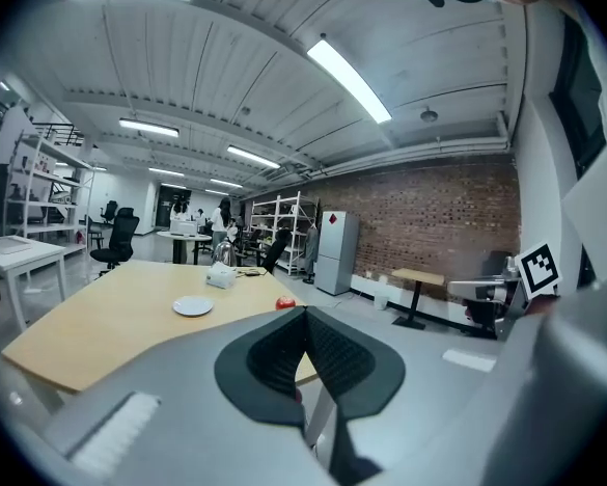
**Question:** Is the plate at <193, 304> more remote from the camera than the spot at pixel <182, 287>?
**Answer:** Nope

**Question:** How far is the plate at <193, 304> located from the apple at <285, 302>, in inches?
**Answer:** roughly 14.2in

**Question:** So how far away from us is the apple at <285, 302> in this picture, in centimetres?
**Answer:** 56.6cm or so.

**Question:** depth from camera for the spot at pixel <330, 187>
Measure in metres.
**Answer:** About 3.603m.

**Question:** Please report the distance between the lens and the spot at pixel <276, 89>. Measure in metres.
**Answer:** Maybe 1.485m.

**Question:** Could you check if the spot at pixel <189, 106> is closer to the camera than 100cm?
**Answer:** Nope

